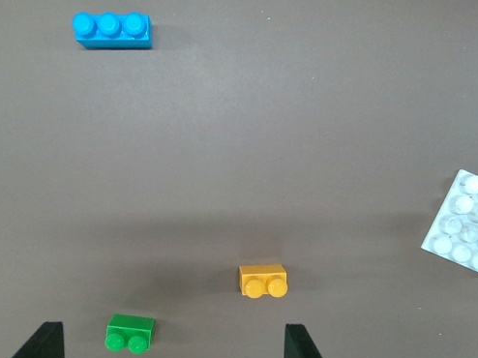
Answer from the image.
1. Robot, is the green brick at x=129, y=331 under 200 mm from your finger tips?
No
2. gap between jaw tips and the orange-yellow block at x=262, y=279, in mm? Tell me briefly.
Around 372 mm, I'd say.
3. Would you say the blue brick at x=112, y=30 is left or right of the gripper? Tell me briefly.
Easy: left.
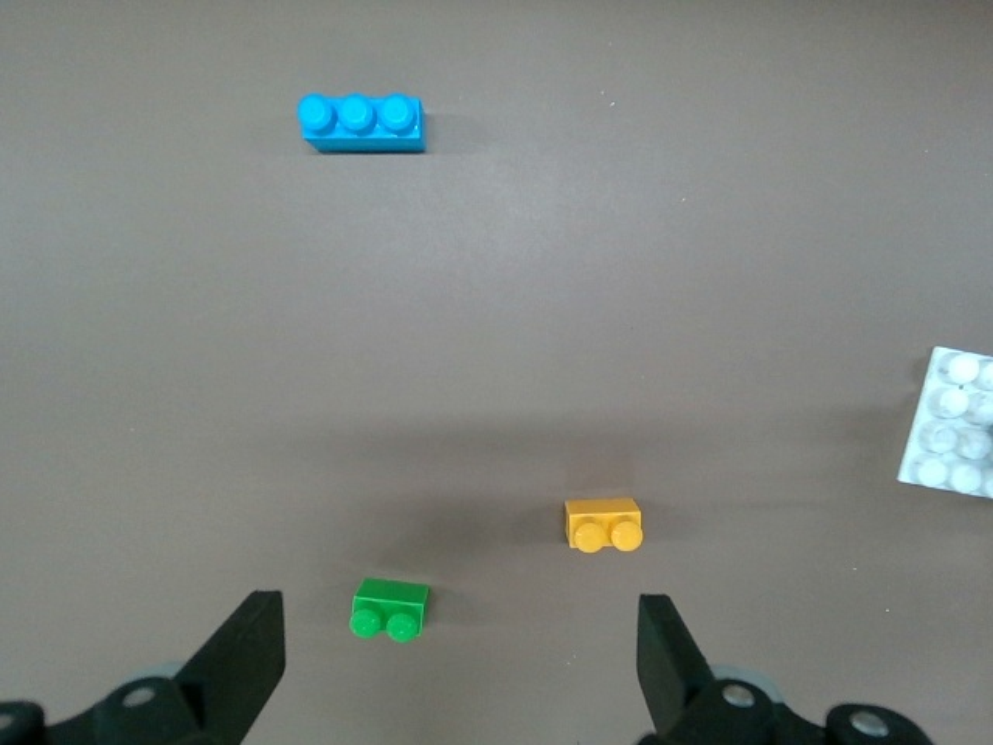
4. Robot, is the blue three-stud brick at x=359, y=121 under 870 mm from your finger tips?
Yes
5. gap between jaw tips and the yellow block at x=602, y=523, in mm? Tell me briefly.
Around 371 mm, I'd say.
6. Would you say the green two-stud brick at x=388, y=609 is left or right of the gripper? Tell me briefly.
Easy: left.
